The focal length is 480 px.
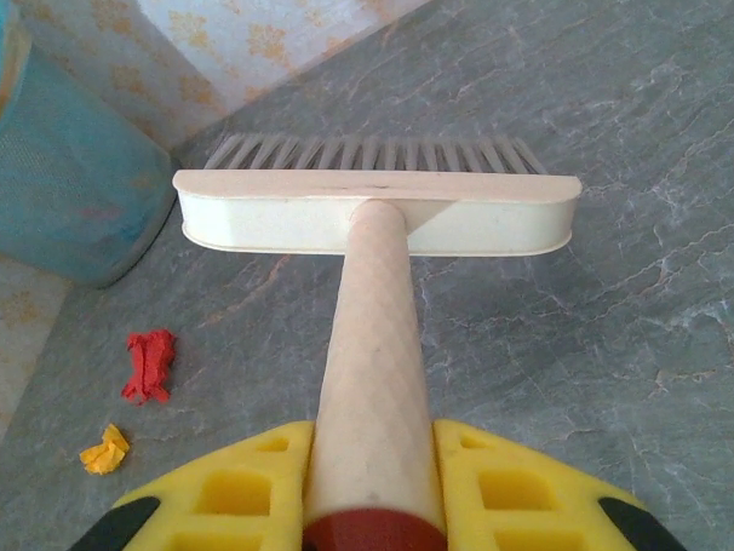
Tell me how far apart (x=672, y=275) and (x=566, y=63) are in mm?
178

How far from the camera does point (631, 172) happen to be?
261 millimetres

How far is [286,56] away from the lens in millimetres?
587

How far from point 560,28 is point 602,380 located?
26.4cm

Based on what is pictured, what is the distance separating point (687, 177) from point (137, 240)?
564 mm

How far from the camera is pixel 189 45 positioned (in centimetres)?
58.8

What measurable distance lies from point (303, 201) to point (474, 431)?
107 mm

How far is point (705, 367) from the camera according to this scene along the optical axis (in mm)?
202

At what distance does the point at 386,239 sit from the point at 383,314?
0.129 ft

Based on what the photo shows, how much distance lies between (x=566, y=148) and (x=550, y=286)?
0.314 ft

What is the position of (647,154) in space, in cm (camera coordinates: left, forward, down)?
(-15.8, 26.0, -6.8)

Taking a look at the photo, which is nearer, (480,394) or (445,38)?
(480,394)

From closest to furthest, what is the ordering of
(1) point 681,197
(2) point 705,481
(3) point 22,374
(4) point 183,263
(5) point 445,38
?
(2) point 705,481 < (1) point 681,197 < (5) point 445,38 < (4) point 183,263 < (3) point 22,374

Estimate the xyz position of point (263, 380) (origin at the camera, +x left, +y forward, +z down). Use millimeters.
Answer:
(79, 365, 81)

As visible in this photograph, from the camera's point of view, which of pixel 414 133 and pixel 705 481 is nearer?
pixel 705 481

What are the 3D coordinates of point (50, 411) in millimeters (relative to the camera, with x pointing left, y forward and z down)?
(371, 560, 159)

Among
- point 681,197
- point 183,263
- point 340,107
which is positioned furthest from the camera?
point 183,263

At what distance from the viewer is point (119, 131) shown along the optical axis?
0.57 m

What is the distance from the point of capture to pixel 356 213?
0.538 ft

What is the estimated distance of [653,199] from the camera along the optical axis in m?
0.25

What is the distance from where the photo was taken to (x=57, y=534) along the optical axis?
438 millimetres

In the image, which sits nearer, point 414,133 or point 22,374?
point 414,133

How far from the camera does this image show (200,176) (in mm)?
179
